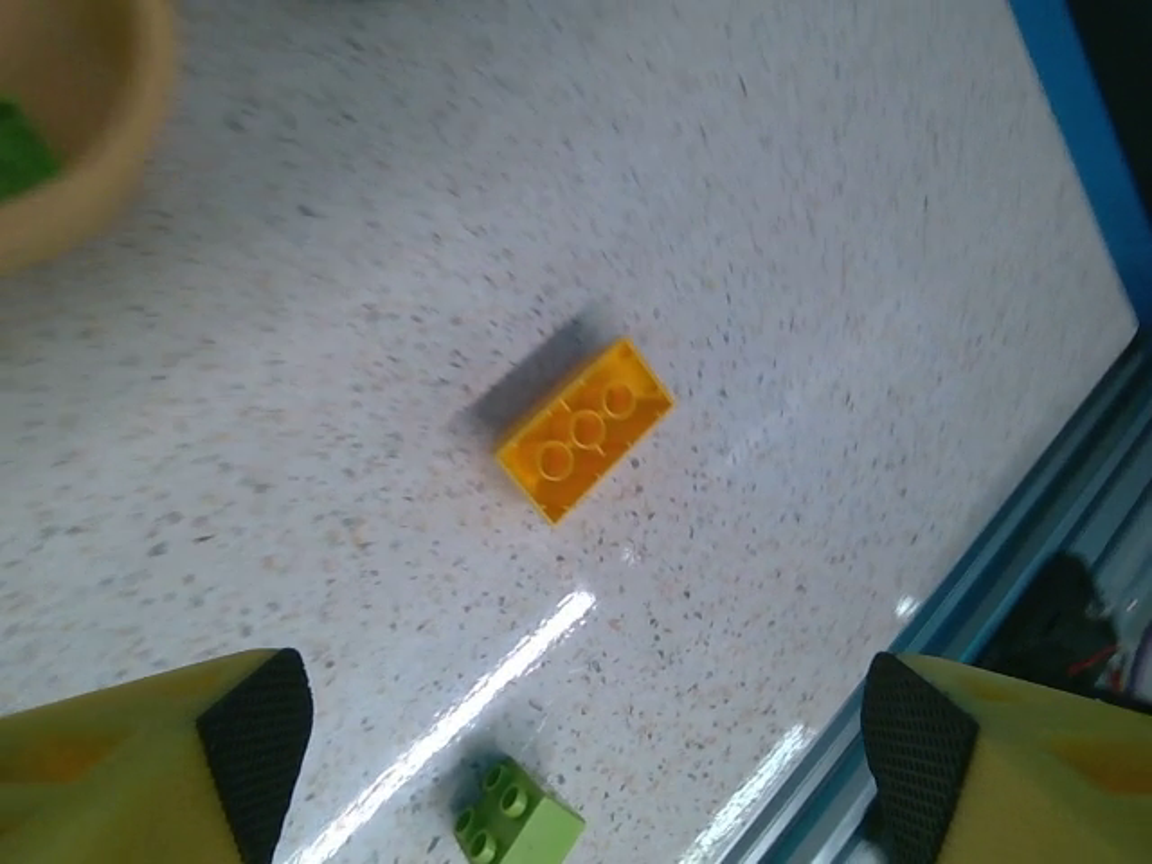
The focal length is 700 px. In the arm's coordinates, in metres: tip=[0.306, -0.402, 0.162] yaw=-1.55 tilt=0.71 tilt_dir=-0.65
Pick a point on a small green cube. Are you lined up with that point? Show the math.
Small green cube: pixel (517, 827)
Spot straight below the gripper: (371, 562)
Gap right in the image ≈ 0.040 m
Gap up in the image ≈ -0.080 m
Image right, in the arm's axes = (cos(yaw), sin(yaw)) = (cos(-1.55), sin(-1.55)) = (0.021, -1.000)
Image up, in the arm's axes = (-sin(yaw), cos(yaw)) = (1.000, 0.021)
Move = gap right × image right + gap up × image up = 0.040 × (0.021, -1.000) + (-0.080) × (1.000, 0.021) = (-0.079, -0.042) m
Goal = tip + move = (0.306, -0.402) + (-0.079, -0.042) = (0.227, -0.444) m
Length of the move = √((-0.079)² + (-0.042)²) = 0.089 m
Lined up (within 0.02 m)? 0.089 ≥ 0.02, so no
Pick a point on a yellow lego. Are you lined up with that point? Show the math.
Yellow lego: pixel (594, 418)
Spot straight below the gripper: (371, 562)
Gap right in the image ≈ 0.069 m
Gap up in the image ≈ 0.048 m
Image right, in the arm's axes = (cos(yaw), sin(yaw)) = (cos(-1.55), sin(-1.55)) = (0.021, -1.000)
Image up, in the arm's axes = (-sin(yaw), cos(yaw)) = (1.000, 0.021)
Move = gap right × image right + gap up × image up = 0.069 × (0.021, -1.000) + 0.048 × (1.000, 0.021) = (0.049, -0.068) m
Goal = tip + move = (0.306, -0.402) + (0.049, -0.068) = (0.355, -0.470) m
Length of the move = √(0.049² + (-0.068)²) = 0.084 m
Lined up (within 0.02 m)? 0.084 ≥ 0.02, so no
